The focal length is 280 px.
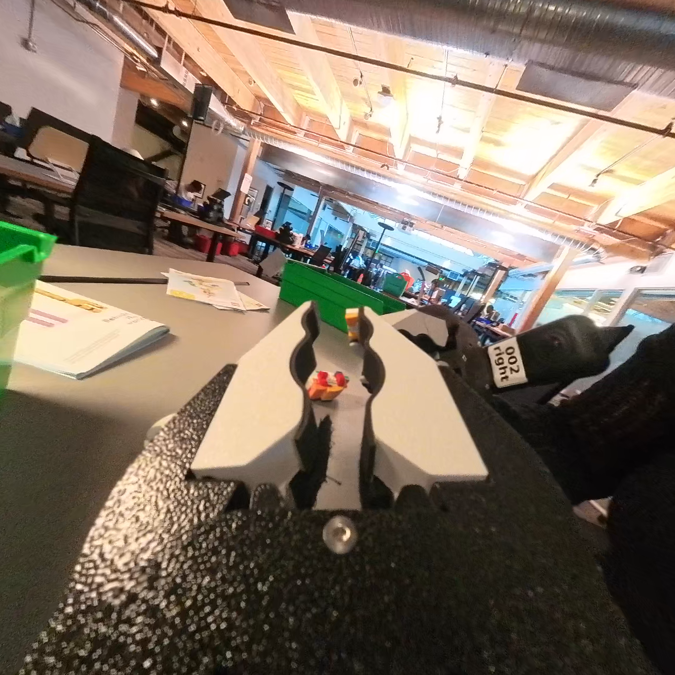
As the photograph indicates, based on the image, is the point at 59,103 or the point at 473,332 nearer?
the point at 473,332

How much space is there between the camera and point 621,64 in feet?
5.86

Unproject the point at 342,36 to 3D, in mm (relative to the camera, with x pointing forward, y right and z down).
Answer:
(3289, 63, -3497)

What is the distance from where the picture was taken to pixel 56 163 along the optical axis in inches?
76.07

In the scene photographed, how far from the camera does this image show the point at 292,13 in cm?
246.7

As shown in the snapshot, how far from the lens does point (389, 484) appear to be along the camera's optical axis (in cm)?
7.5

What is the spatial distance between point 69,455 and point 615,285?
688.8 centimetres

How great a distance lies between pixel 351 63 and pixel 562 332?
5113 mm

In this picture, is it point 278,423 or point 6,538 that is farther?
point 6,538

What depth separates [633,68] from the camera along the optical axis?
1779 mm

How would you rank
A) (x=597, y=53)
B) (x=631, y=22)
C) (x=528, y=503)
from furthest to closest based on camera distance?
(x=597, y=53) > (x=631, y=22) > (x=528, y=503)

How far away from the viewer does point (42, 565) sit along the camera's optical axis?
114 millimetres

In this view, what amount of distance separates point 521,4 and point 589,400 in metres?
2.71

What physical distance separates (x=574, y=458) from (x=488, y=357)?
0.584 ft

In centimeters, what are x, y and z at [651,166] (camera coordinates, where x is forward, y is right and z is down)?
(344.4, 382.5, -207.6)

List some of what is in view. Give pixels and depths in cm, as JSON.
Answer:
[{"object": "grey table", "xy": [153, 368], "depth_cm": 26.0}, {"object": "small red-and-orange brick model", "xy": [327, 384], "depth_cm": 31.5}]

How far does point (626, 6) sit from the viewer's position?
163.2cm

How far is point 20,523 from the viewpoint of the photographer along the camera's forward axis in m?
0.12
